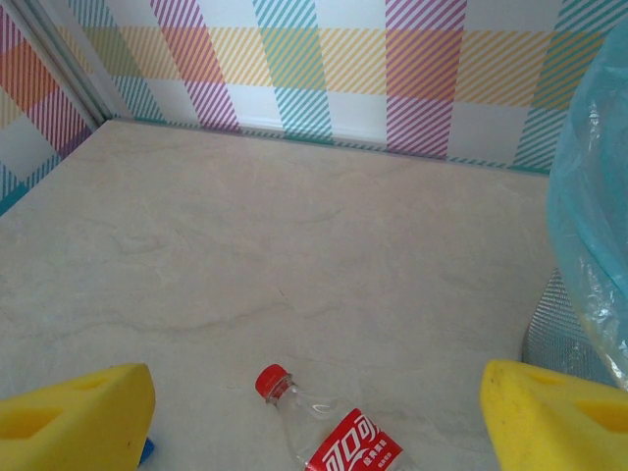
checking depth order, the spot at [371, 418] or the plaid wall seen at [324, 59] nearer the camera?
The spot at [371, 418], it seems.
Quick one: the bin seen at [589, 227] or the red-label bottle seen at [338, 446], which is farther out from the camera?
The more distant is the red-label bottle.
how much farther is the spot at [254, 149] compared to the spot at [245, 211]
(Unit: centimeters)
It's 8.6 centimetres farther away.
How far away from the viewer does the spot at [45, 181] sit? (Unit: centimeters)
I'd estimate 66.5 centimetres.
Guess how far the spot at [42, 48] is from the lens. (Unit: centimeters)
68.0 centimetres, roughly.
